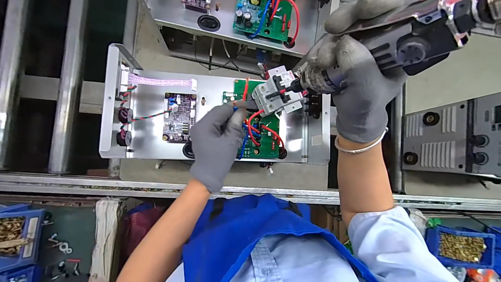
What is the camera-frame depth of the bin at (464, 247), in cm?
65.1
